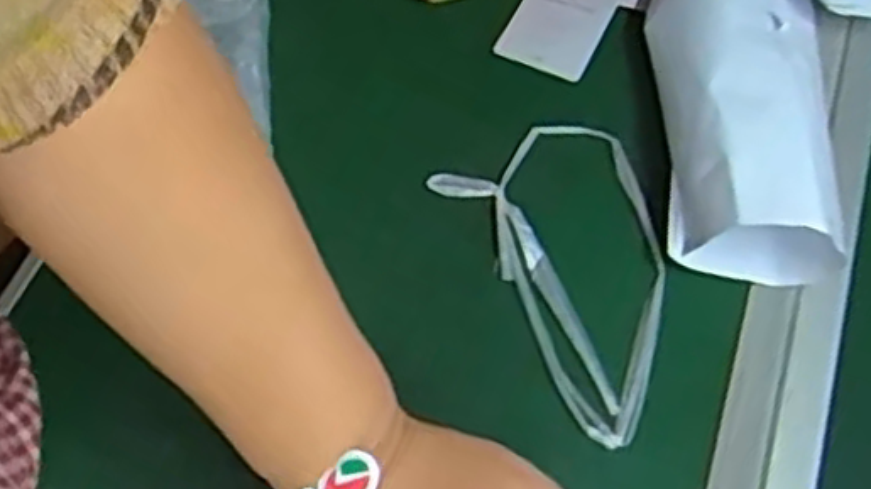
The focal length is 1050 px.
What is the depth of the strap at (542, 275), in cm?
50.5
